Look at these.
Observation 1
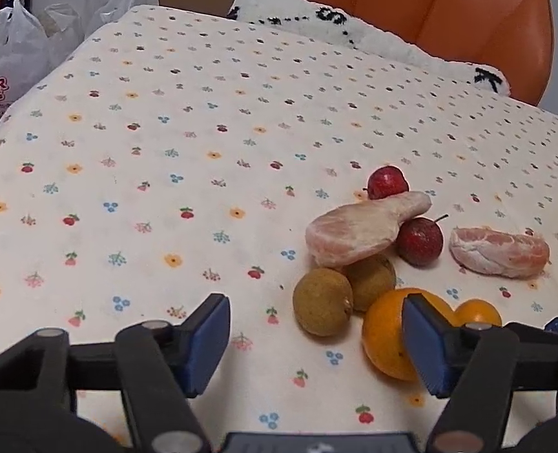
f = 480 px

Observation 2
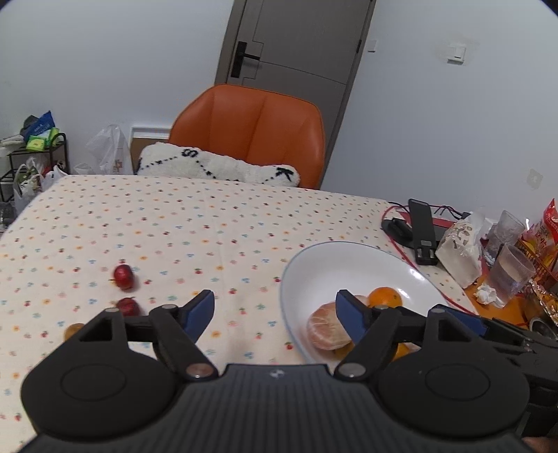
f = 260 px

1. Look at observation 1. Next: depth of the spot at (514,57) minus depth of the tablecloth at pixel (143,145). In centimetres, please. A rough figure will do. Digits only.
42
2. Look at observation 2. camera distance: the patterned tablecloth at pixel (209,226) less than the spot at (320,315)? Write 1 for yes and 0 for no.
0
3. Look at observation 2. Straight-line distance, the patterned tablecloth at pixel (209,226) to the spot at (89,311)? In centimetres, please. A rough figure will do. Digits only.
19
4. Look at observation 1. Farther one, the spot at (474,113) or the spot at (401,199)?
spot at (474,113)
